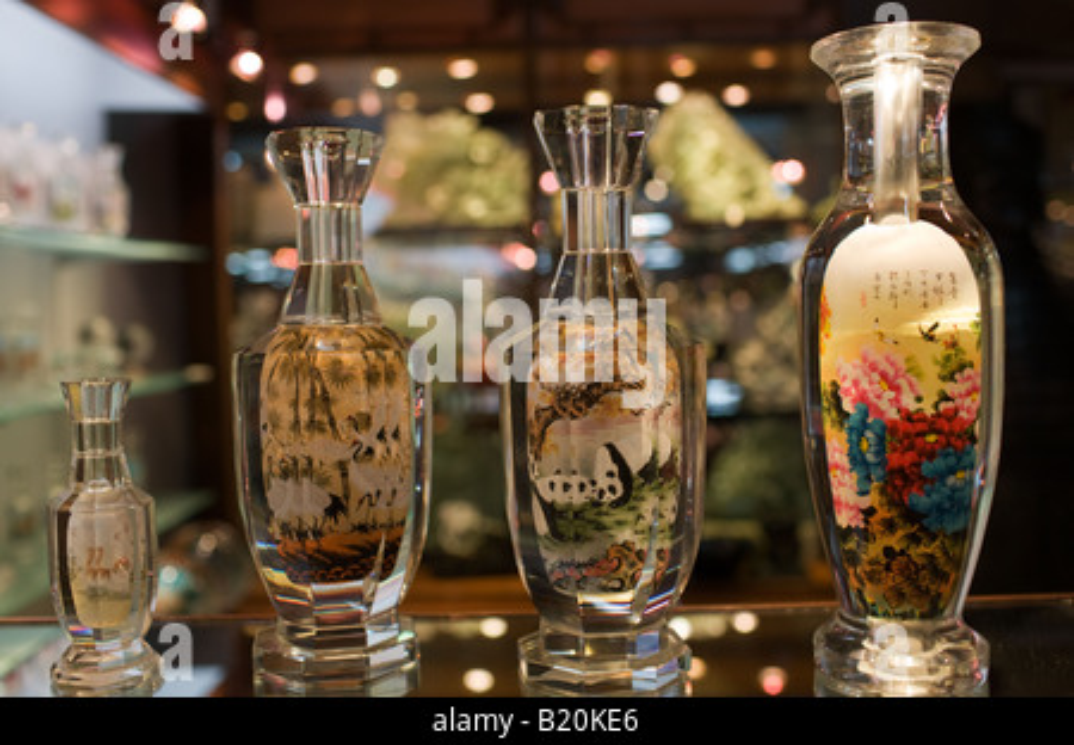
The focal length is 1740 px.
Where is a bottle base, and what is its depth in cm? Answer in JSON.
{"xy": [898, 660], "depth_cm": 57.7}
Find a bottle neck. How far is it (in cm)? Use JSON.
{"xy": [898, 139], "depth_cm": 58.2}
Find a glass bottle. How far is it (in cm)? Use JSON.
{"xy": [898, 371], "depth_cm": 55.8}
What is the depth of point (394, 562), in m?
0.599
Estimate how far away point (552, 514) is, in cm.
57.8
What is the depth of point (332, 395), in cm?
57.7
